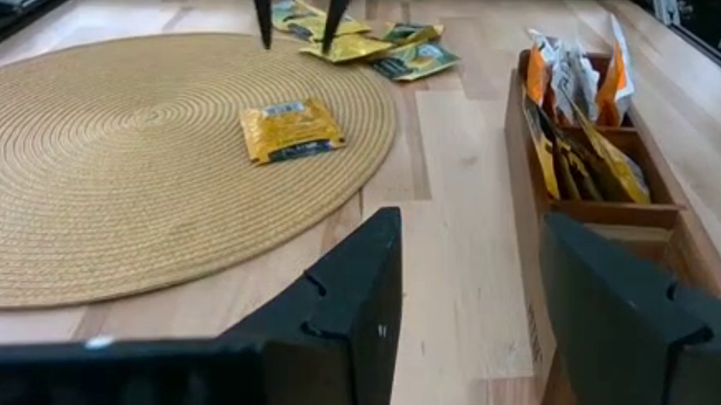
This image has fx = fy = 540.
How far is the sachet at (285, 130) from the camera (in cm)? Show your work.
Real size ≈ 5.3 cm
Endpoints: (245, 139), (334, 120)
Apparent size = √((334 - 245)² + (139 - 120)²) = 91 px
Distance = focal length · real size / apparent size = 540 · 5.3 / 91 = 31.5 cm
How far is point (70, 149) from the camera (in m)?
0.299
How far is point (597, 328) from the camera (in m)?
0.079
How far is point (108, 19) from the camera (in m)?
0.499
